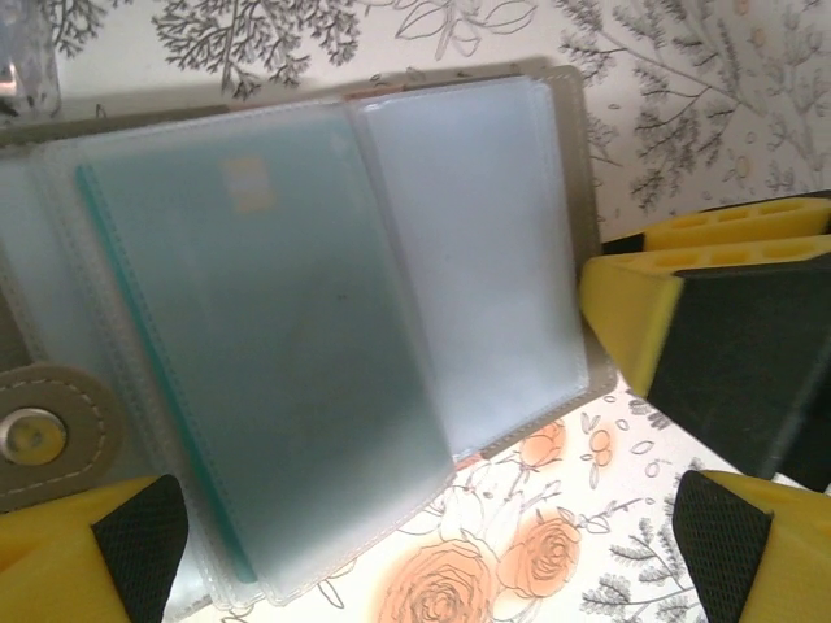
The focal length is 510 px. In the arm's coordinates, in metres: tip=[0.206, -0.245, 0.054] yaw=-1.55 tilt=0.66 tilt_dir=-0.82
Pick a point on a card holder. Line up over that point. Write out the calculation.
Card holder: pixel (571, 143)
Where the gripper would land: (369, 458)
Error right in the image ≈ 0.072 m
Error up in the image ≈ 0.084 m
Image right, in the arm's axes = (cos(yaw), sin(yaw)) = (cos(-1.55), sin(-1.55)) = (0.021, -1.000)
Image up, in the arm's axes = (-sin(yaw), cos(yaw)) = (1.000, 0.021)
Move = error right · image right + error up · image up = 0.072 · (0.021, -1.000) + 0.084 · (1.000, 0.021) = (0.086, -0.070) m
Goal = tip + move = (0.206, -0.245) + (0.086, -0.070) = (0.292, -0.315) m
Distance to move = √(0.086² + (-0.070)²) = 0.111 m
Lined up already (within 0.02 m)? 0.111 ≥ 0.02, so no
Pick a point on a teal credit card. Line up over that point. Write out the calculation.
Teal credit card: pixel (260, 339)
Where the gripper would land: (369, 458)
Error right in the image ≈ -0.024 m
Error up in the image ≈ 0.030 m
Image right, in the arm's axes = (cos(yaw), sin(yaw)) = (cos(-1.55), sin(-1.55)) = (0.021, -1.000)
Image up, in the arm's axes = (-sin(yaw), cos(yaw)) = (1.000, 0.021)
Move = error right · image right + error up · image up = -0.024 · (0.021, -1.000) + 0.030 · (1.000, 0.021) = (0.029, 0.025) m
Goal = tip + move = (0.206, -0.245) + (0.029, 0.025) = (0.235, -0.220) m
Distance to move = √(0.029² + 0.025²) = 0.038 m
Lined up already (within 0.02 m)? 0.038 ≥ 0.02, so no
